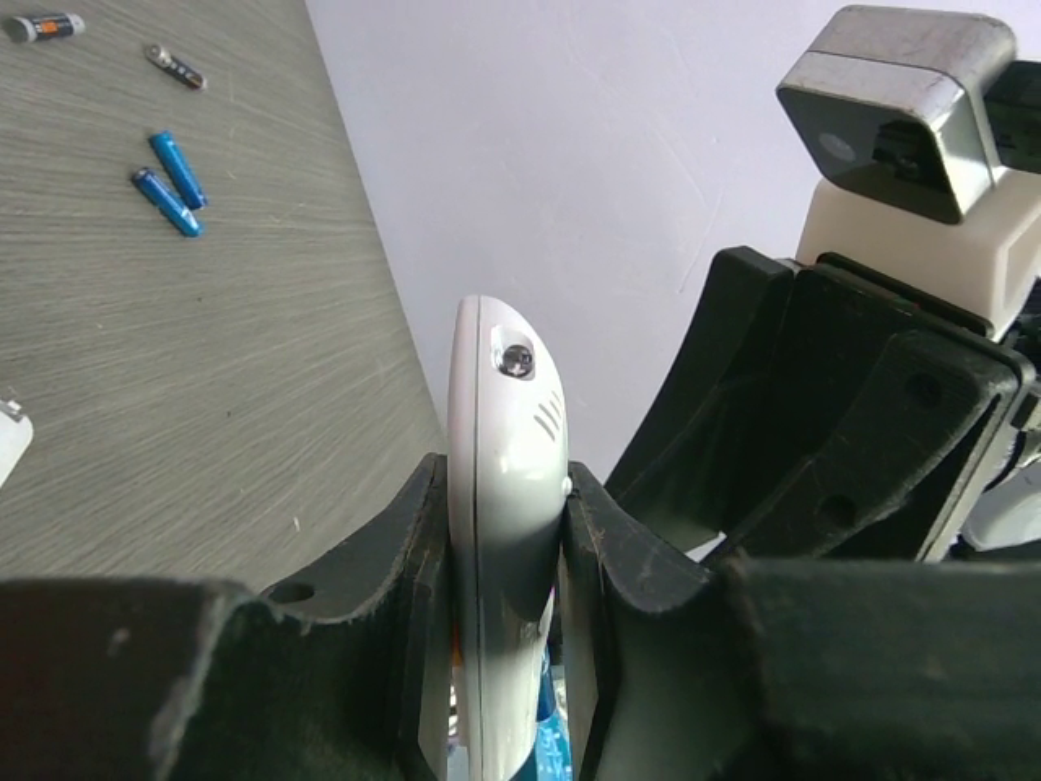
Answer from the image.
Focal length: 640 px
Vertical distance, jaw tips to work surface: 181 millimetres
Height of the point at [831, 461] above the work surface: 253 millimetres
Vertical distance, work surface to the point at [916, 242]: 288 millimetres
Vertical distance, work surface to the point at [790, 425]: 254 millimetres
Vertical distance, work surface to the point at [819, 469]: 251 millimetres
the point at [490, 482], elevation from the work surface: 188 millimetres
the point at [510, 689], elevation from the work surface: 179 millimetres
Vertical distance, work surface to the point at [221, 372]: 0 millimetres
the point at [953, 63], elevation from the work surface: 287 millimetres
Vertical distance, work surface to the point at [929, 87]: 282 millimetres
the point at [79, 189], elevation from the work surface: 0 millimetres
